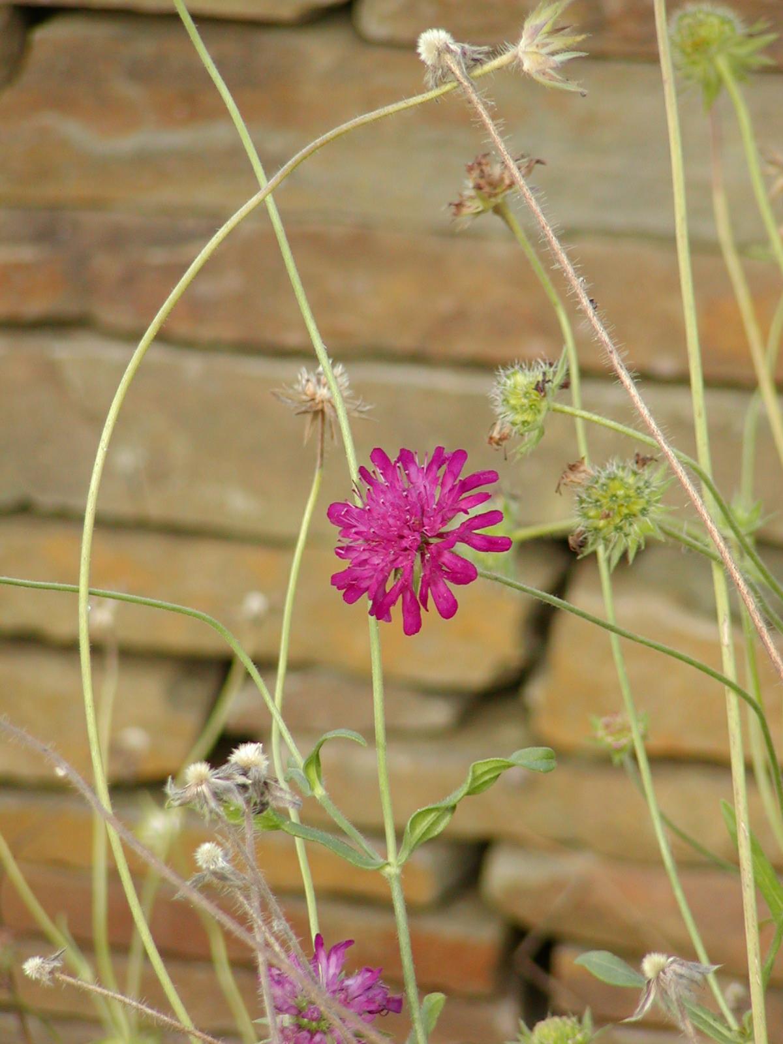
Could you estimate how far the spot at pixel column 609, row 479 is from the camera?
It's about 36.6 centimeters away.

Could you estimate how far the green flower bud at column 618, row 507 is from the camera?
It's about 36.4 centimeters away.

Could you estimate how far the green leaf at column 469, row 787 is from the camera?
It's about 35.2 centimeters away.

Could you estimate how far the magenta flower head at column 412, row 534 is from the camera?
It's about 35.6 centimeters away.

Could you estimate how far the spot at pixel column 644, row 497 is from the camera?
It's about 36.6 centimeters away.

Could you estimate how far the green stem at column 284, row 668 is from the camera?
It's about 38.9 centimeters away.

